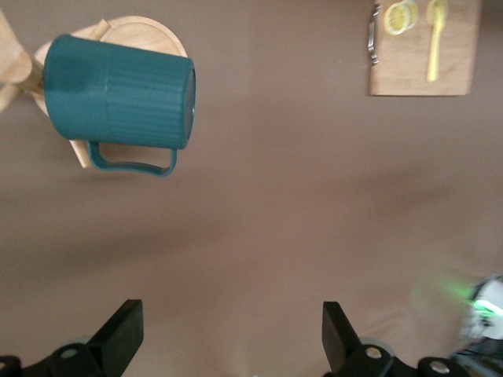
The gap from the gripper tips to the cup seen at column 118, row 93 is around 6.8 inches.
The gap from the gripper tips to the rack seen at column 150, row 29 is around 17.1 inches.
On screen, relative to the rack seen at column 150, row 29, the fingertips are lower.
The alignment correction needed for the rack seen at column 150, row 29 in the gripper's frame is 5.6 inches left and 10.9 inches up.
